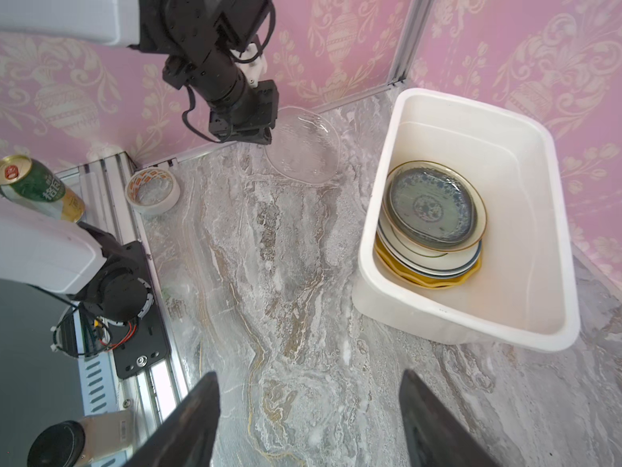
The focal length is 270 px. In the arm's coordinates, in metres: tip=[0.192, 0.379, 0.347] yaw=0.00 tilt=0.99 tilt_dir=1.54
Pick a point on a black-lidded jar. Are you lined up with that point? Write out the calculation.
Black-lidded jar: at (56, 449)
Where the gripper would land, going straight down: (292, 396)
Gap right in the picture ~ -0.229 m
Gap up in the picture ~ -0.042 m
Picture right, in the arm's axes = (cos(yaw), sin(yaw)) = (cos(0.00), sin(0.00)) = (1.000, 0.000)
Picture up, in the arm's axes = (-sin(yaw), cos(yaw)) = (0.000, 1.000)
Move = gap right * picture right + gap up * picture up = -0.229 * (1.000, 0.000) + (-0.042) * (0.000, 1.000) = (-0.229, -0.042) m
New position = tip + move = (0.192, 0.379) + (-0.229, -0.042) = (-0.037, 0.337) m
Distance to move = sqrt((-0.229)**2 + (-0.042)**2) = 0.233 m
Lined up (within 0.02 m)? 0.233 >= 0.02, so no
